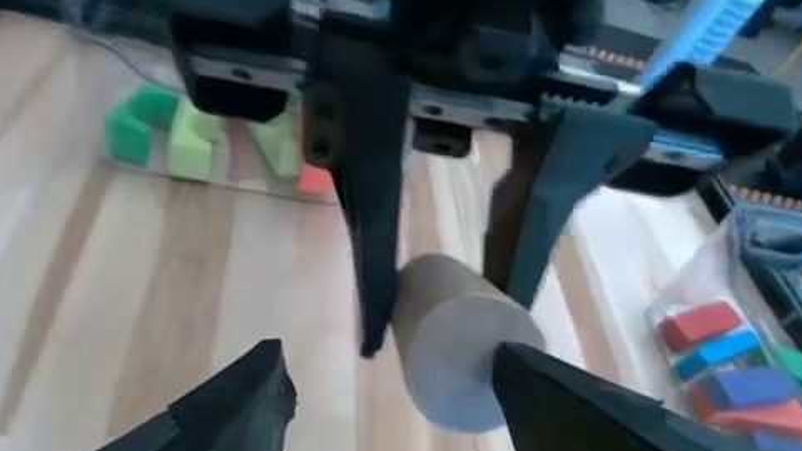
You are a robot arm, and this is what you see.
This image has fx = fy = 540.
If the camera fired its flash, would the tan cylinder at (458, 318) catch more of that light than the red block at (710, 319)?
a: no b: yes
Answer: b
If tape were laid horizontally from the left edge of the picture, which would it reach using less tape, the red block at (710, 319) or the tan cylinder at (458, 318)?
a: the tan cylinder b: the red block
Answer: a
If an ultrasonic sensor beside the lens pinged both, which echo would return first: the red block at (710, 319) or the tan cylinder at (458, 318)?
a: the tan cylinder b: the red block
Answer: a
Which piece, left or right, would the tan cylinder at (458, 318) land in if the picture were sliced top to bottom at a point between the red block at (710, 319) and the tan cylinder at (458, 318)?
a: right b: left
Answer: b
